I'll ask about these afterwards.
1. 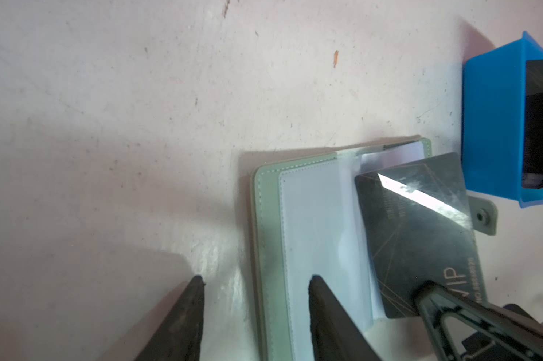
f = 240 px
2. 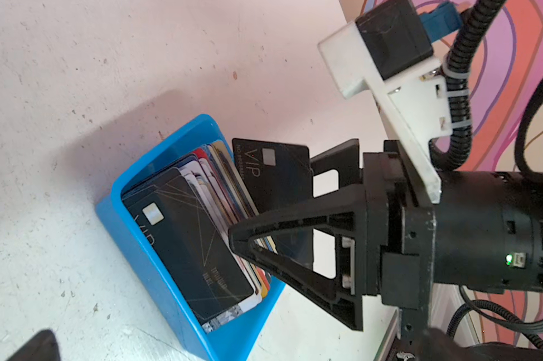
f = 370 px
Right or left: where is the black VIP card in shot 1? Right.
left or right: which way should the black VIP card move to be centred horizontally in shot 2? Right.
